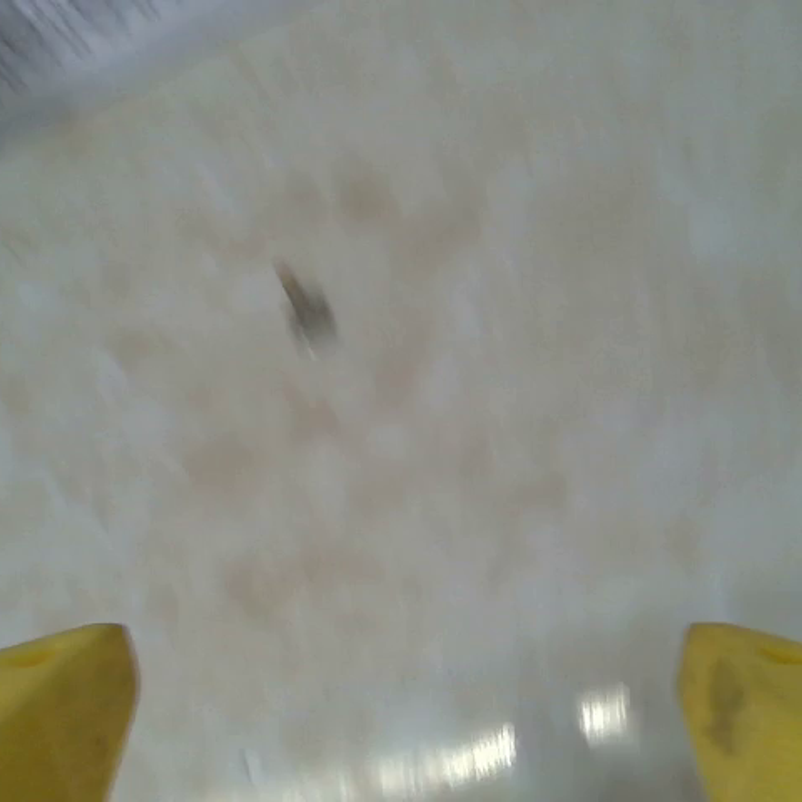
Operator: The key at pixel x=308, y=306: how far in front of the fingers, along the direction the hand points?
[A] 27 cm
[B] 48 cm
[C] 16 cm
Robot: A
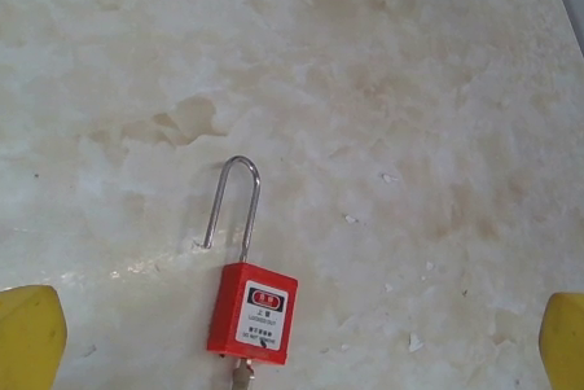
Operator: The shackle at pixel x=233, y=198: how far in front of the fingers, along the direction the hand points?
[A] 34 cm
[B] 18 cm
Robot: B
